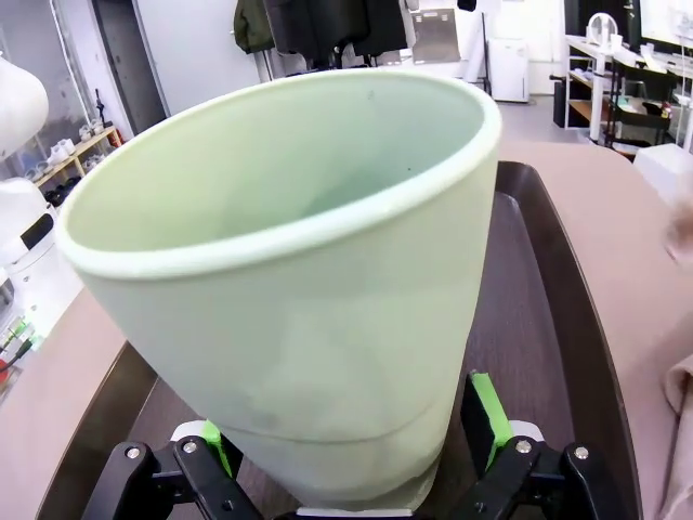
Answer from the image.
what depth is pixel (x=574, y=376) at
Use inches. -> 7
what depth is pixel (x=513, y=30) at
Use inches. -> 111
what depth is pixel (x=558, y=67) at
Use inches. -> 114
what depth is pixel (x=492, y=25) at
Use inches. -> 112
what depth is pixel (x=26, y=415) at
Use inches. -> 9
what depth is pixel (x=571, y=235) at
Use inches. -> 11
